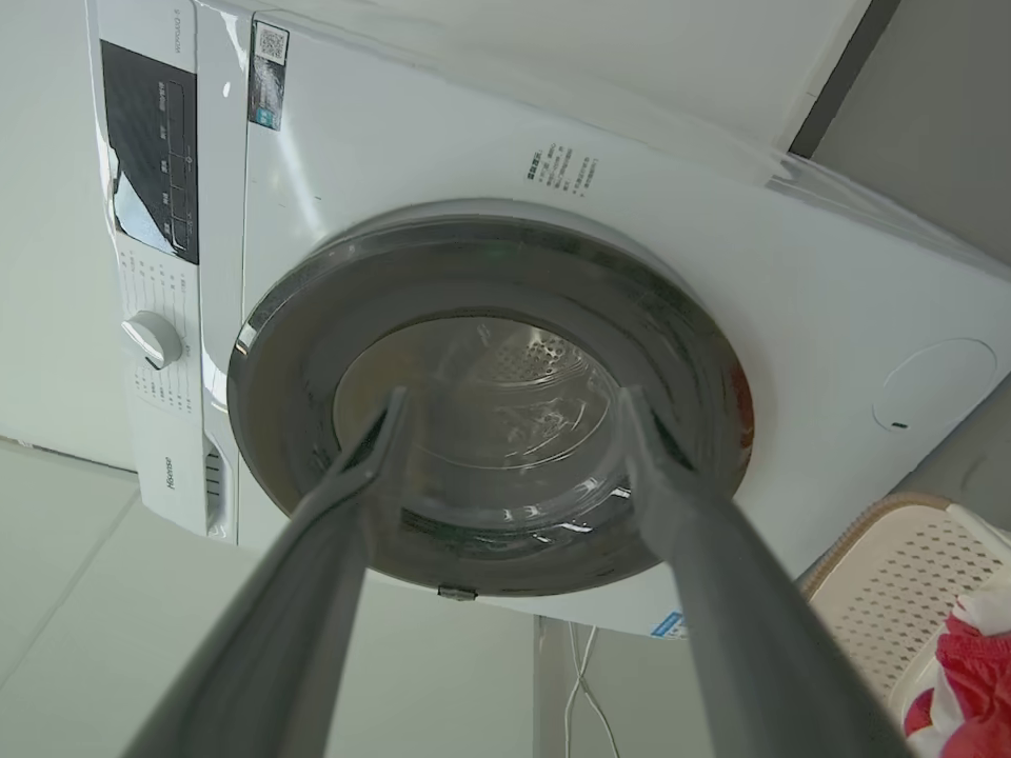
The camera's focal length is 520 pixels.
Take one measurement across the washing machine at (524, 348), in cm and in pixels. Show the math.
True size ≈ 82.4 cm
Opposite edges: (112, 239), (926, 454)
Size in pixels = √((926 − 112)² + (454 − 239)²) = 842 px
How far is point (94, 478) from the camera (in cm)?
143.3
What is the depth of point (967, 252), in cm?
47.3
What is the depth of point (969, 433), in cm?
53.6
